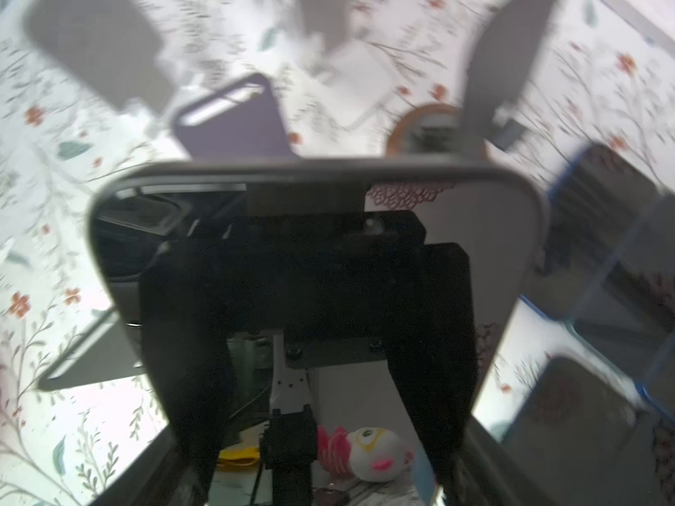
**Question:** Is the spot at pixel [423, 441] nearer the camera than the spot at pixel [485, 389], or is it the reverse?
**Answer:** The spot at pixel [423, 441]

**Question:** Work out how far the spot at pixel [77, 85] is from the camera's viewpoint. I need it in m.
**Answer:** Roughly 0.253 m

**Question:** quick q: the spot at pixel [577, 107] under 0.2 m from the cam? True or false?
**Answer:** False

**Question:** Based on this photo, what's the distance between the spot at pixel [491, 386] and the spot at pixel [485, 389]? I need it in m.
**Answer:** Roughly 0.005 m

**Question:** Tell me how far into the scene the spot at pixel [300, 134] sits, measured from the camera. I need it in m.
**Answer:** Roughly 0.257 m

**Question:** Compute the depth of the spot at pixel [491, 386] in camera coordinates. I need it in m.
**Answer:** Roughly 0.247 m

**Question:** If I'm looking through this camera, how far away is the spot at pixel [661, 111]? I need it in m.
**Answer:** Roughly 0.273 m

